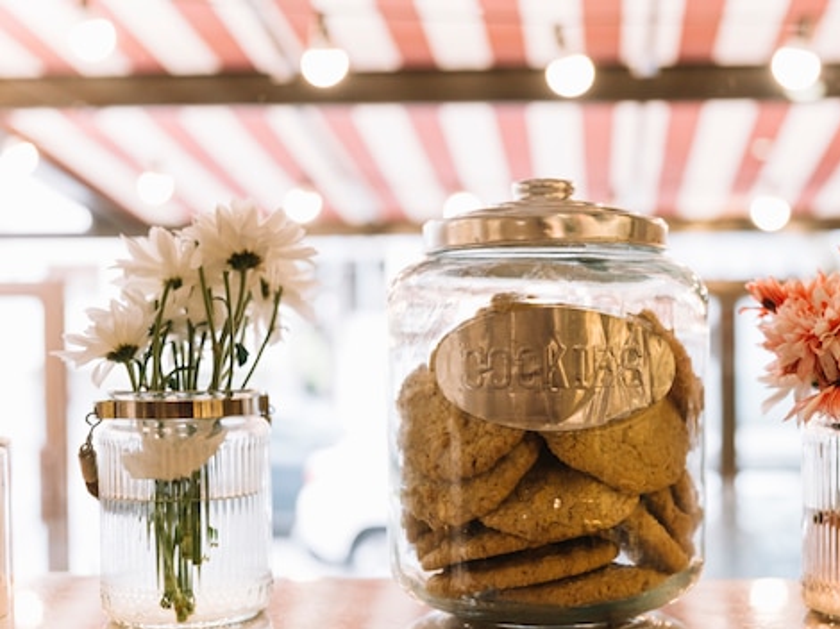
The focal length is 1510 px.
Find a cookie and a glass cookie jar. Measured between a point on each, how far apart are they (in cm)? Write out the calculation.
Cookie: pixel (522, 567), depth ≈ 92.3 cm
Glass cookie jar: pixel (546, 415), depth ≈ 91.1 cm
Difference in the image plane ≈ 9.4 cm
Depth difference = 92.3 - 91.1 = 1.2 cm
Total distance = √(difference in the image plane² + depth difference²) = √(9.4² + 1.2²) = 9.5 cm
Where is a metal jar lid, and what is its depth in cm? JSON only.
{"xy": [544, 222], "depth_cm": 93.6}
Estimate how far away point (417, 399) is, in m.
0.949
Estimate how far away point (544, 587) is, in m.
0.930
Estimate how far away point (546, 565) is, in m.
0.918
